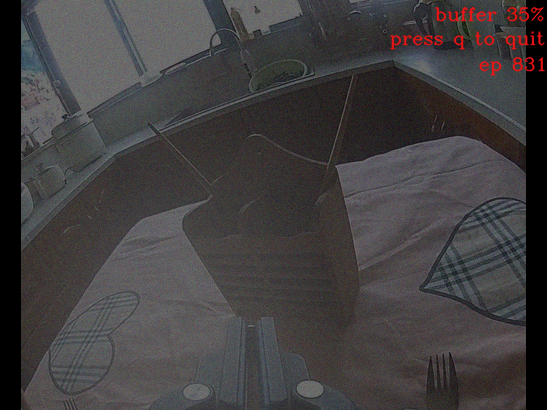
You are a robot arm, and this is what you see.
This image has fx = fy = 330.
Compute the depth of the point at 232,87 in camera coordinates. 1.88 m
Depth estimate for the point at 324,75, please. 1.31 m
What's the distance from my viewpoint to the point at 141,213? 1.70 m
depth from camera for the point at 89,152 1.66 m
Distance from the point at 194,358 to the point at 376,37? 1.73 m
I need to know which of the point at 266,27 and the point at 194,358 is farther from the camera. the point at 266,27
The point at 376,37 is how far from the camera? 1.53 m
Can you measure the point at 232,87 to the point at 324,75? 0.75 m
